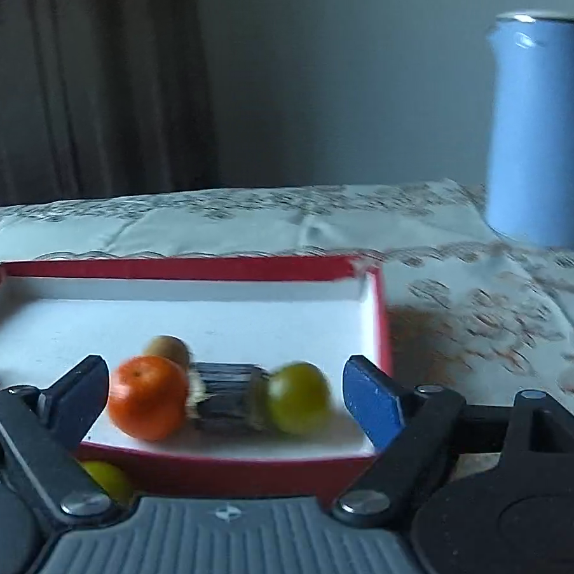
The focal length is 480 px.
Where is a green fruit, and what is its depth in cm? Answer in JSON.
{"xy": [295, 389], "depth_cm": 21.2}
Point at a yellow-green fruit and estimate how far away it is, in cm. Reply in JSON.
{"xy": [109, 476], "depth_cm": 17.0}
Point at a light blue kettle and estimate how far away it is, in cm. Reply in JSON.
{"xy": [557, 175], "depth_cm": 37.0}
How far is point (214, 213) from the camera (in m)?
0.59
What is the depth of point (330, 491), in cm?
16.8
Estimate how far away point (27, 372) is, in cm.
29.1
